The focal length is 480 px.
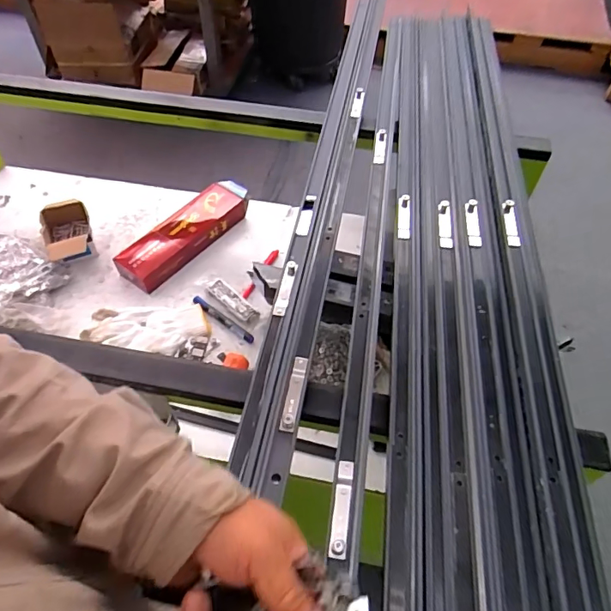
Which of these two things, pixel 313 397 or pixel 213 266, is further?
pixel 213 266

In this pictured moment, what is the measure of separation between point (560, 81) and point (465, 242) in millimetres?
2283

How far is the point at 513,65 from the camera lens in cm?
244.7

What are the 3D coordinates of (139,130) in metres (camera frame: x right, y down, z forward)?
(-0.743, -0.781, 2.165)

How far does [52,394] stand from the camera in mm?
323

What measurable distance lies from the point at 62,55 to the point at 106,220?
1692mm

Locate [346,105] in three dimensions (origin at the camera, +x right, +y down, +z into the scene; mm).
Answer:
(71, -349, 842)

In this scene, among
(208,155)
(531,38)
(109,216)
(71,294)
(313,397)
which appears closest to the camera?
(313,397)

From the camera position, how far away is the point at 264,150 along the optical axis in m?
2.05

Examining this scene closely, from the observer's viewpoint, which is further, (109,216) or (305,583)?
(109,216)

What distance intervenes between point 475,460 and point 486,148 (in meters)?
0.50

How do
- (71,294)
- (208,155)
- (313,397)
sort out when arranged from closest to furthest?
1. (313,397)
2. (71,294)
3. (208,155)

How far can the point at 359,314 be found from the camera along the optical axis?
583 millimetres

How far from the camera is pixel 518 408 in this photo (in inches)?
19.00

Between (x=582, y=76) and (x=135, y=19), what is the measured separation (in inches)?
85.12

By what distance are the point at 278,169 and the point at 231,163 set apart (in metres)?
0.22

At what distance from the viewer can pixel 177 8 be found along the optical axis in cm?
244.5

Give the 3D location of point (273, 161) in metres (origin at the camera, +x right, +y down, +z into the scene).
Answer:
(-0.137, -0.614, 2.069)

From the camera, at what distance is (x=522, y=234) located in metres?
0.64

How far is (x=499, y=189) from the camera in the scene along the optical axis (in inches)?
27.07

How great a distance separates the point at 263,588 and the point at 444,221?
503 mm

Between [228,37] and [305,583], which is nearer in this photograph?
[305,583]

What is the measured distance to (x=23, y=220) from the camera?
1.06 meters
